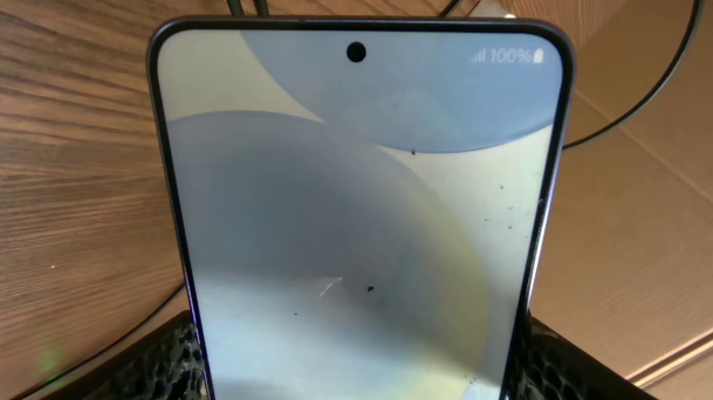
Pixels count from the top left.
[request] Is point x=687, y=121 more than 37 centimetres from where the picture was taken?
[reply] yes
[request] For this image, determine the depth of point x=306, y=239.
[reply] Roughly 7.6 centimetres from the viewpoint.
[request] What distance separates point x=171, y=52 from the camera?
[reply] Somewhere near 6.4 centimetres.
